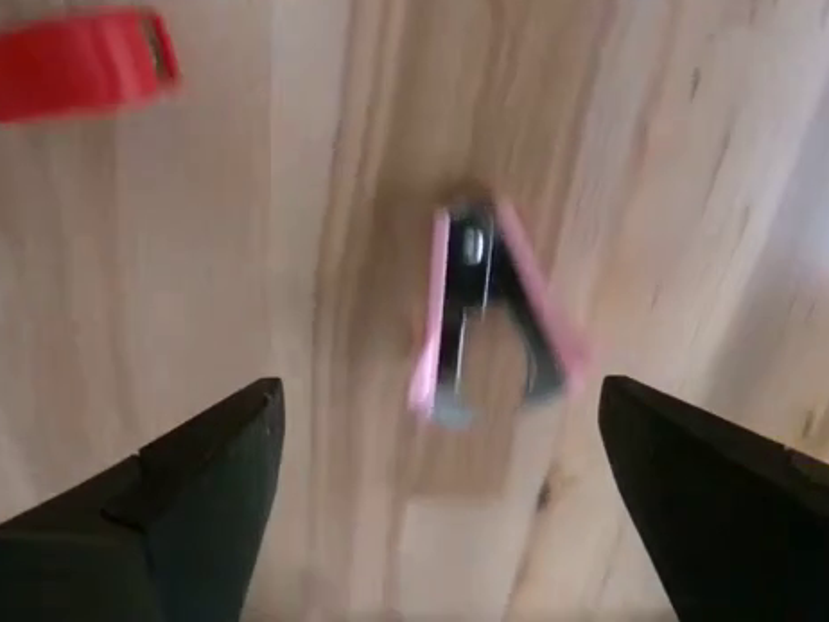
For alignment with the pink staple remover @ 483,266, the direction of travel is right.
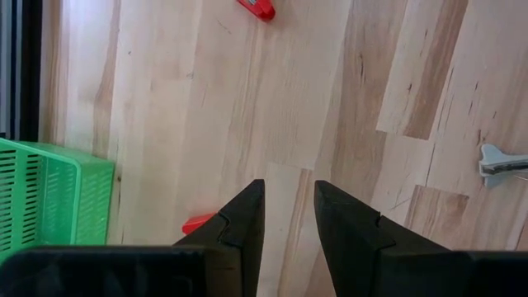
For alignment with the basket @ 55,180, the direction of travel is left.
